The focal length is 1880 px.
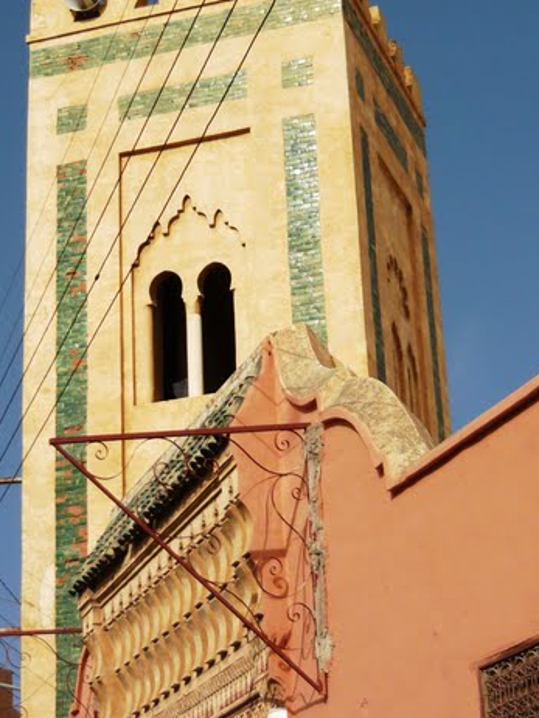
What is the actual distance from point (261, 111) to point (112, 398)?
3072mm

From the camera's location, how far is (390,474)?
29.9 feet

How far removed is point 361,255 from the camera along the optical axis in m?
16.9

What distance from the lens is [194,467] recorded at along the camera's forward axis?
449 inches

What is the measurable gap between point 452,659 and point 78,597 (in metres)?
6.67

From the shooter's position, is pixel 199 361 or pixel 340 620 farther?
pixel 199 361

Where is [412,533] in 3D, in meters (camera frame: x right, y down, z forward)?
(0.67, 0.82, 8.86)

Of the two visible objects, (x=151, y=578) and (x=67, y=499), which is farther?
(x=67, y=499)

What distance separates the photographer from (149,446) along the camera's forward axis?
16644mm

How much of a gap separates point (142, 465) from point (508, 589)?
900 cm

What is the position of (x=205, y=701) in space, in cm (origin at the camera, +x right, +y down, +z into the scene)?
(-38, 205, 1138)

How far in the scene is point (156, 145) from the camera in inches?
708

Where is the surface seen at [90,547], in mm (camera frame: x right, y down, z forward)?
(-1525, 1608, 16171)

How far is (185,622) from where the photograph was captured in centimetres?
1192

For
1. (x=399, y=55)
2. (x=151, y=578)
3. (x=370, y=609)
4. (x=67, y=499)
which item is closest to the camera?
(x=370, y=609)

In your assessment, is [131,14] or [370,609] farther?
[131,14]

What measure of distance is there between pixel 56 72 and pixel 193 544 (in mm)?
8216

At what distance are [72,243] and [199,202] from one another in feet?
4.25

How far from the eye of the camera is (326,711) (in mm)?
9641

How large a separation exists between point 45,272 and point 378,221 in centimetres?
320

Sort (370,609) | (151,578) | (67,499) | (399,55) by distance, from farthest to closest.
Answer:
(399,55) → (67,499) → (151,578) → (370,609)

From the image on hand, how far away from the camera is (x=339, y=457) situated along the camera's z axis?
9.83 meters

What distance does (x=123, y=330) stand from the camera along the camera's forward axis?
687 inches
